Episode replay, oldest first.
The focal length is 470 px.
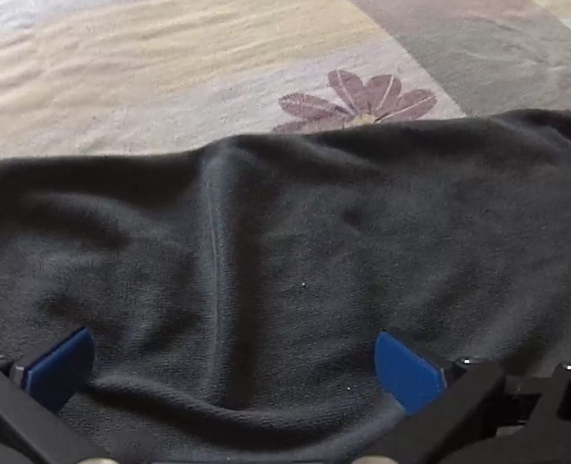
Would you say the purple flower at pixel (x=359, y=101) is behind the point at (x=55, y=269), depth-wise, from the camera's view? Yes
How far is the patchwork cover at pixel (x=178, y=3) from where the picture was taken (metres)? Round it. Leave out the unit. 0.33
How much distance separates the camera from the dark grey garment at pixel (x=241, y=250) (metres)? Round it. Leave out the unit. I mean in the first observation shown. 0.19
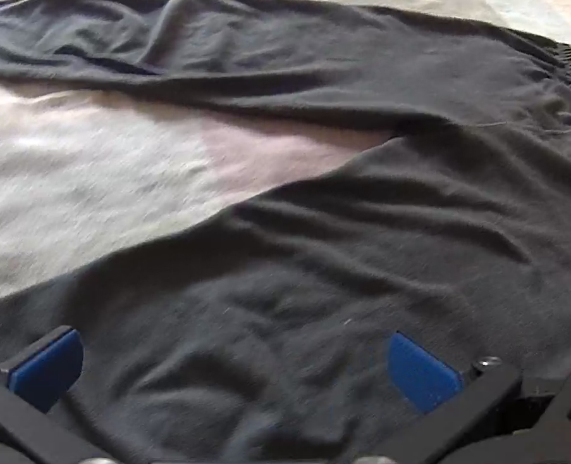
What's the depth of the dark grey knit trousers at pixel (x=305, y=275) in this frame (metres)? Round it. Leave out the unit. 0.25
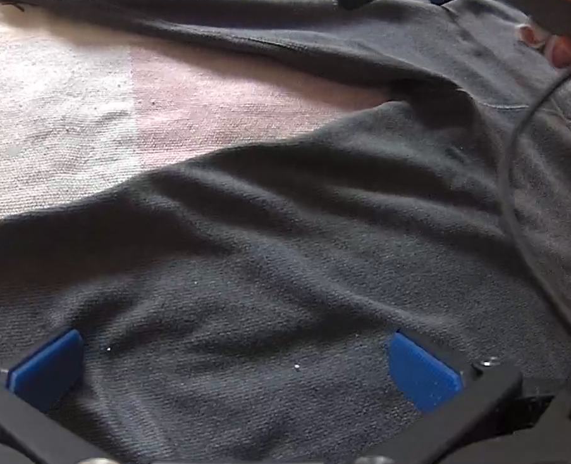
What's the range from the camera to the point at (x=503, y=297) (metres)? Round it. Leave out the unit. 0.20
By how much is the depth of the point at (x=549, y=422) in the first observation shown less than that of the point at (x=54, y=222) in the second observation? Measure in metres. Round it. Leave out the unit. 0.18
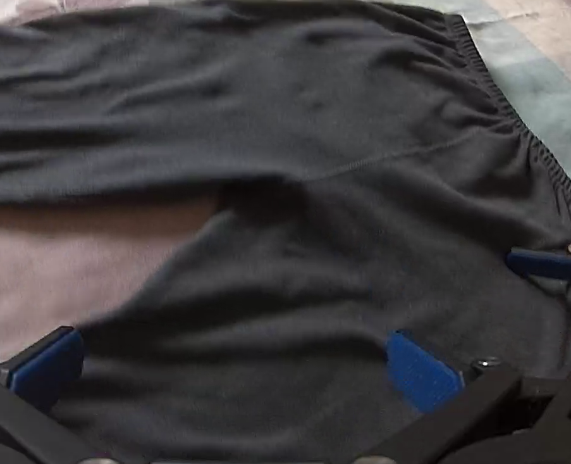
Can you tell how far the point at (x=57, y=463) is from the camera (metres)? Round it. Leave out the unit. 0.06
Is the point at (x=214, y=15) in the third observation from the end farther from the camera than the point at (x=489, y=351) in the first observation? Yes
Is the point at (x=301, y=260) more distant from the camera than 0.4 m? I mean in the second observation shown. No
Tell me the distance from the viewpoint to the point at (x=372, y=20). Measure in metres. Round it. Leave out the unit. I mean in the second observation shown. 0.43
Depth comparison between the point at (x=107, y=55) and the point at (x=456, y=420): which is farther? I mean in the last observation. point at (x=107, y=55)
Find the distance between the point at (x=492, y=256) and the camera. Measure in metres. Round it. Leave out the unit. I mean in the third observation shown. 0.21
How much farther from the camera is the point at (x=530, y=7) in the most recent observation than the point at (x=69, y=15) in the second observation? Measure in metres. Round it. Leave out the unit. 0.17
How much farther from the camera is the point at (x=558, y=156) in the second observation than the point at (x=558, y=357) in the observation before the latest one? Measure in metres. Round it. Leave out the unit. 0.14
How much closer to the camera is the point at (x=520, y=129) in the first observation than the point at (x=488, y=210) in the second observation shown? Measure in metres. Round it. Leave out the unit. 0.04
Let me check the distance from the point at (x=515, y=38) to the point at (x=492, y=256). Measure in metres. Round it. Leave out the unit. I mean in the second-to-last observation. 0.23
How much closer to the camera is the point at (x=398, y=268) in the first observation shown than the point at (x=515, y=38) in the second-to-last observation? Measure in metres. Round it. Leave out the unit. 0.13
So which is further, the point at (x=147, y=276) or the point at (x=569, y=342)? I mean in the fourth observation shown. point at (x=569, y=342)
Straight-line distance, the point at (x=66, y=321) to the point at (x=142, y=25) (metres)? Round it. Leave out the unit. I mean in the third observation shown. 0.16
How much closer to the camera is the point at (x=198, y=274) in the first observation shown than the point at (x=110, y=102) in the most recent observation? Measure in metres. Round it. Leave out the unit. 0.09
